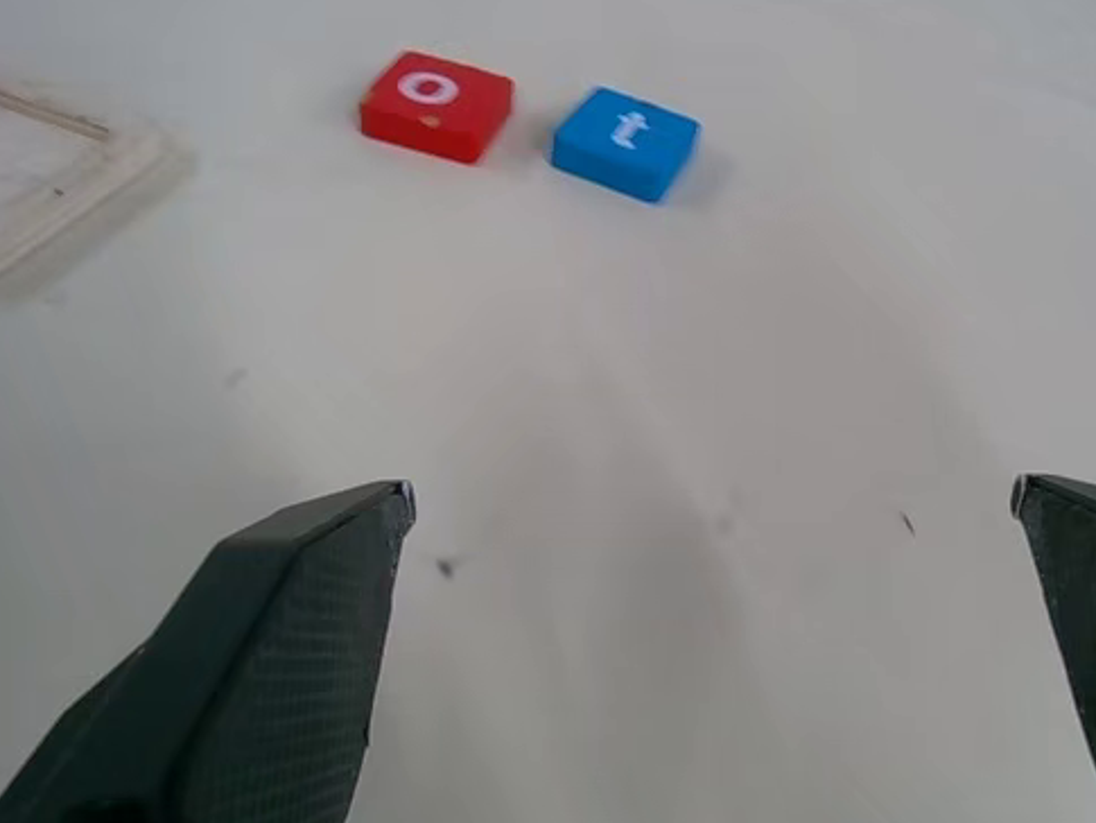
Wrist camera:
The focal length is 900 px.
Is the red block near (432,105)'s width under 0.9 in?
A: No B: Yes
A
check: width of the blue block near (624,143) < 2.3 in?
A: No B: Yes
B
